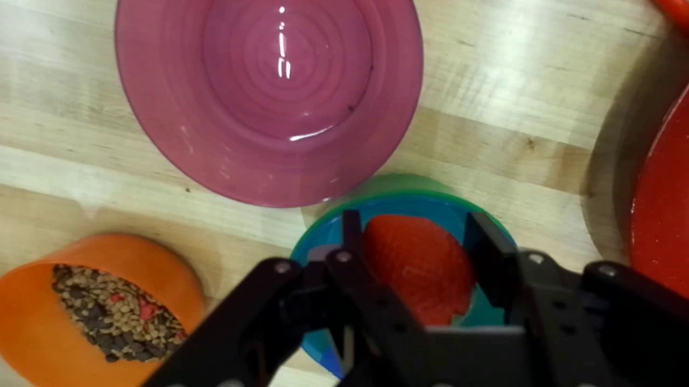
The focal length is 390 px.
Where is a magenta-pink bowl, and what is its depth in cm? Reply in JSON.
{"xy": [269, 162], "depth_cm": 20.1}
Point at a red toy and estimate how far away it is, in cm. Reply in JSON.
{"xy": [416, 263], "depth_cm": 13.6}
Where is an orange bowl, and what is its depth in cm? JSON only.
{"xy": [124, 252], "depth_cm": 22.5}
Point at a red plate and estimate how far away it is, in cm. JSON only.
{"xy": [665, 226], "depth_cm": 21.2}
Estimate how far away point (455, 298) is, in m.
0.135
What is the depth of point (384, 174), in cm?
22.4
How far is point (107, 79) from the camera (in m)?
0.207
